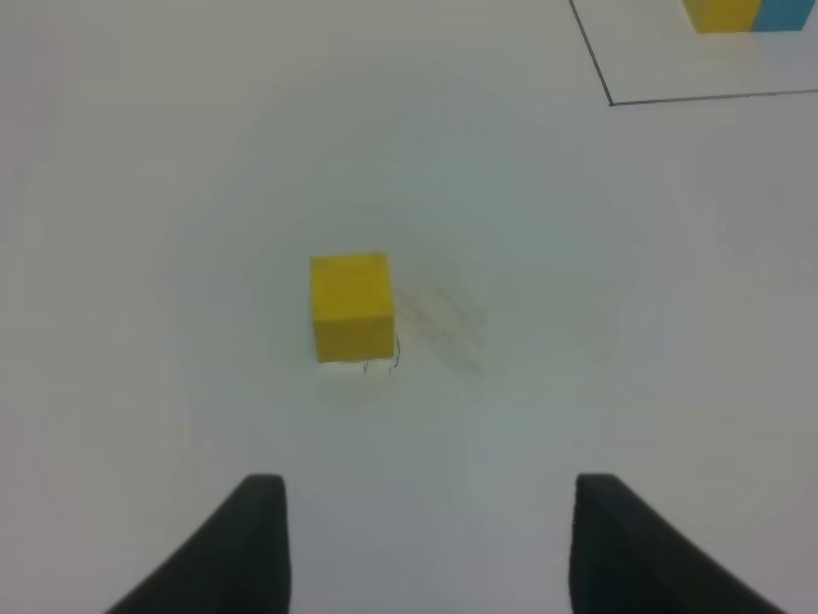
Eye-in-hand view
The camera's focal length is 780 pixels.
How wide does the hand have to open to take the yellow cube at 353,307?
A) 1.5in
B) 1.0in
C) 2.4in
A
